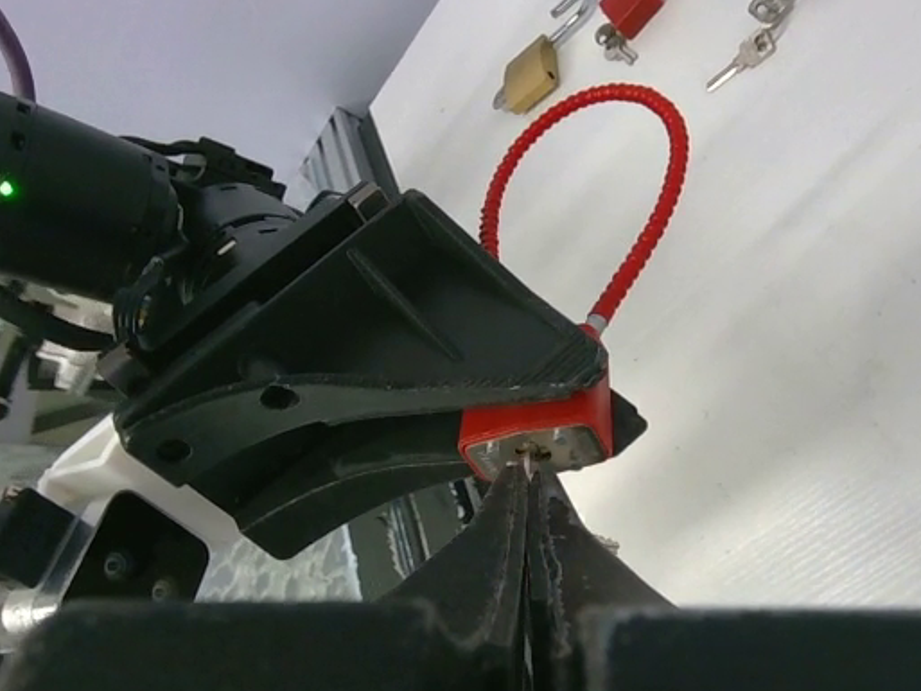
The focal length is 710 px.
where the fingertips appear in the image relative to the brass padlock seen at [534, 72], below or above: Below.
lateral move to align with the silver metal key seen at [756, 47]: 0.120 m right.
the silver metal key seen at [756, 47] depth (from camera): 0.376 m.
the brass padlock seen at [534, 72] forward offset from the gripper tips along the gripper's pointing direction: 0.418 m.
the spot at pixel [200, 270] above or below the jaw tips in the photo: Above.
